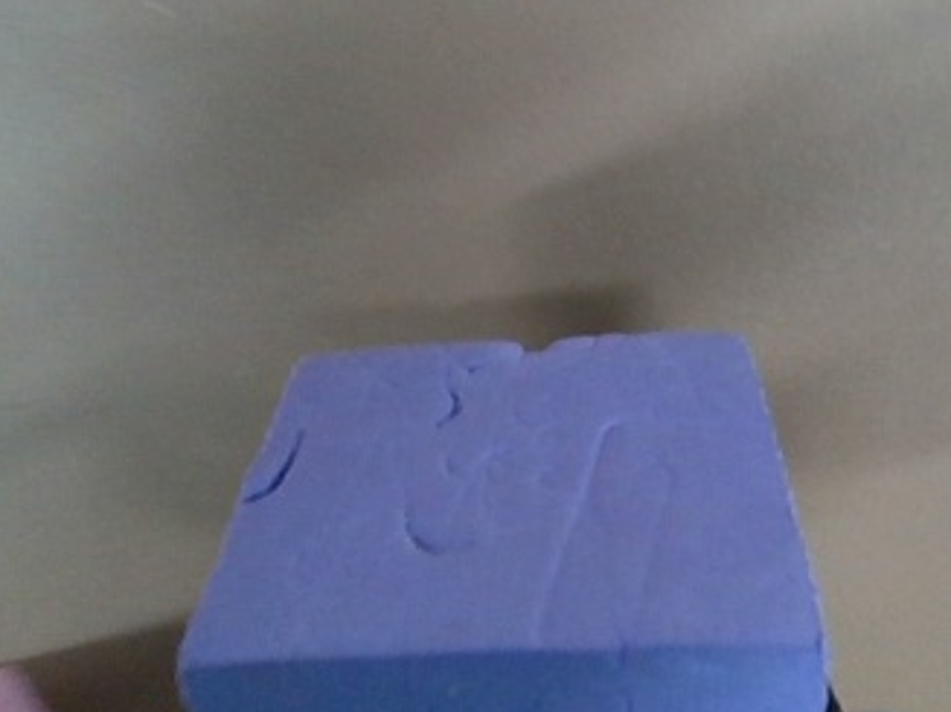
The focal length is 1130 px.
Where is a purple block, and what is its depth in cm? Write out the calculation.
Position in the image: (507, 652)
Endpoints: (190, 629), (821, 629)
Size in the image = 821 - 190 = 631 px
True size: about 6.0 cm
Depth = focal length * true size / size in the image = 1130 * 6.0 / 631 = 10.7 cm
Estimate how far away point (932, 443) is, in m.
0.214
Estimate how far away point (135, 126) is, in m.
0.185
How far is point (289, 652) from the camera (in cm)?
10.4
